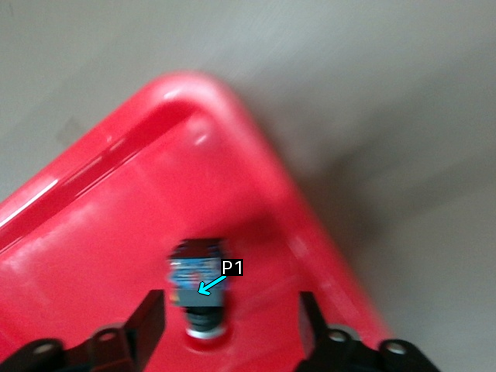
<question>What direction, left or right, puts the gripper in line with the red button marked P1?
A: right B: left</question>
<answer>B</answer>
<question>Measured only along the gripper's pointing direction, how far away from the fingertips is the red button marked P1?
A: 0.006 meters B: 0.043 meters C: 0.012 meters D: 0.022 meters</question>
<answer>B</answer>
